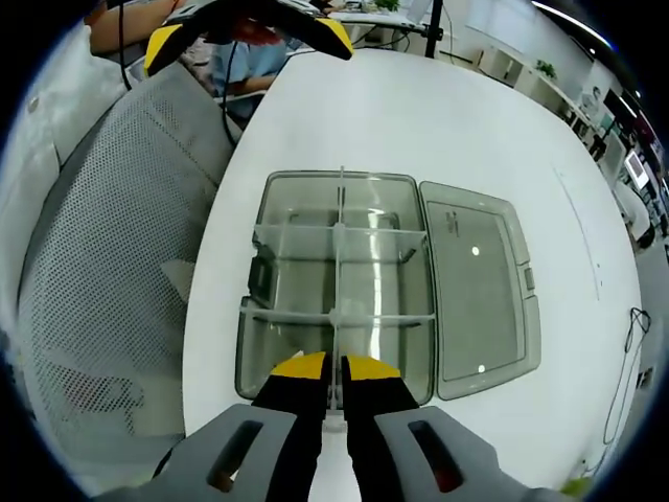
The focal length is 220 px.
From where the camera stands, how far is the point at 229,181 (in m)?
0.22

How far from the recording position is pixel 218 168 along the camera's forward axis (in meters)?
0.24

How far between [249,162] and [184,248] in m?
0.12

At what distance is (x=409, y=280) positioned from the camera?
0.16 m

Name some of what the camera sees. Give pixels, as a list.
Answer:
- mesh chair [116, 263]
- clear divider [339, 267]

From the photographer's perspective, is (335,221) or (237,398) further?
(335,221)

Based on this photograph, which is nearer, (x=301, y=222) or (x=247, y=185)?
(x=301, y=222)

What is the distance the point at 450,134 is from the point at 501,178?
3.79 inches

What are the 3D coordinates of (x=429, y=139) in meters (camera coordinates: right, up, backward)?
(0.124, 0.153, -0.244)

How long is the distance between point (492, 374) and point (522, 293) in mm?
77

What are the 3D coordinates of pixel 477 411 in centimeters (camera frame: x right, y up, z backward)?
(12.3, -13.5, -12.5)

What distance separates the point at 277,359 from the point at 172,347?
0.12 metres

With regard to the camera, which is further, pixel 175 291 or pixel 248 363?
pixel 175 291

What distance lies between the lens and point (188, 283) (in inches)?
7.67

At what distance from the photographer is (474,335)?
13.0cm

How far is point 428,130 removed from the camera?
253 mm

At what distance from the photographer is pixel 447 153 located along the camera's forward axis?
0.770ft

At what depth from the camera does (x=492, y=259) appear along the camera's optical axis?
15.3cm
